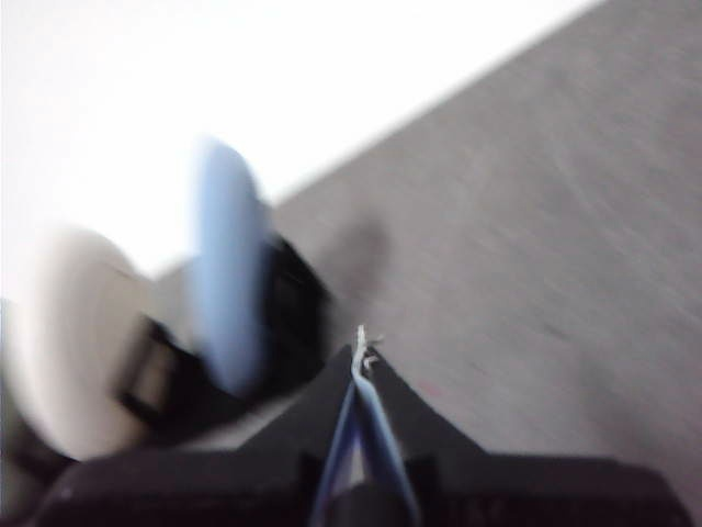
How far is the point at (210, 197) from me, looking through this camera?
Answer: 32.7 centimetres.
Compute the depth of the point at (449, 52) in camera coordinates.
Answer: 71.0 centimetres.
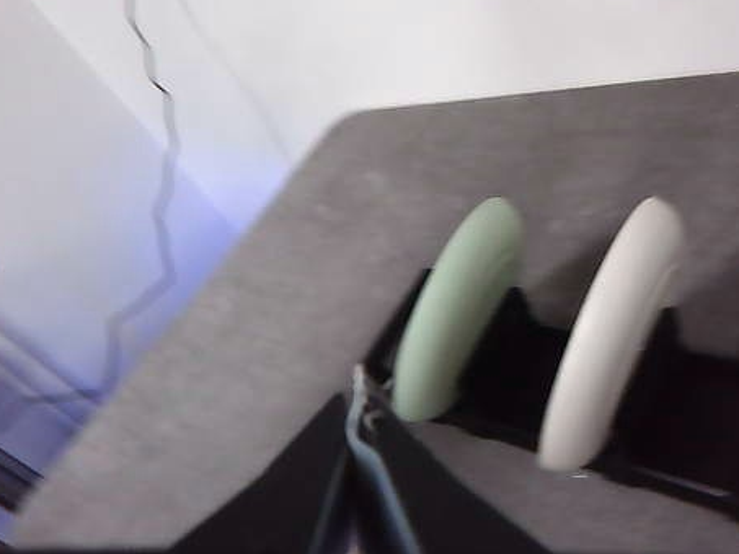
How far is the point at (384, 386) from me, looking through this camera?
Answer: 66.7 centimetres.
Compute the depth of the green plate seen at (457, 307) in camera coordinates.
Answer: 55.3 centimetres.
